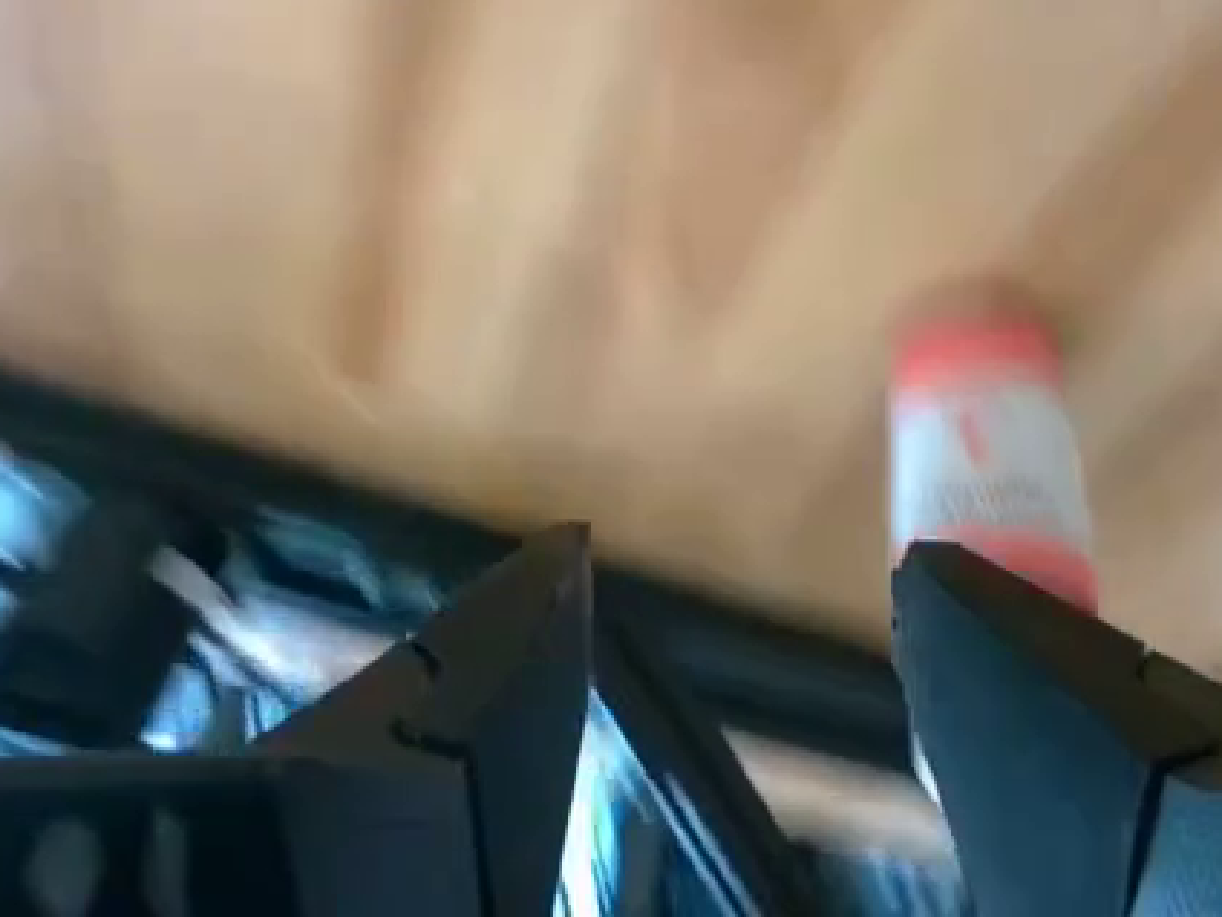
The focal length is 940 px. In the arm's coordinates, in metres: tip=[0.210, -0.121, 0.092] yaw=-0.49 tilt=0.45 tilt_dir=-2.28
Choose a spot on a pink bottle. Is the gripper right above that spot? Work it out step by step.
Pink bottle: at (984, 468)
Going straight down, the gripper lands at: (774, 148)
Offset right in the picture ≈ 0.044 m
Offset up in the picture ≈ -0.044 m
Picture right, in the arm's axes = (cos(yaw), sin(yaw)) = (cos(-0.49), sin(-0.49)) = (0.882, -0.471)
Picture up, in the arm's axes = (-sin(yaw), cos(yaw)) = (0.471, 0.882)
Move = offset right × picture right + offset up × picture up = 0.044 × (0.882, -0.471) + (-0.044) × (0.471, 0.882) = (0.018, -0.060) m
New position = tip + move = (0.210, -0.121) + (0.018, -0.060) = (0.228, -0.181) m
Distance to move = √(0.018² + (-0.060)²) = 0.063 m
Lined up (within 0.02 m)? 0.063 ≥ 0.02, so no
